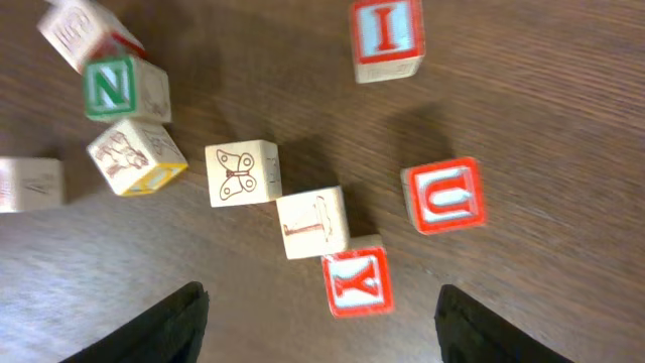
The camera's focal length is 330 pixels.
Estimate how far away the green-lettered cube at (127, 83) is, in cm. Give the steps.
Physical size ≈ 3.1 cm
Opposite edges: (127, 55), (127, 116)
Apparent size = 116 − 55 = 61 px
Depth = focal length × physical size / apparent size = 330 × 3.1 / 61 = 16.8 cm
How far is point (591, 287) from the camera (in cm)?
16.8
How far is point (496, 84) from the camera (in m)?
0.173
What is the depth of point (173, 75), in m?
0.198
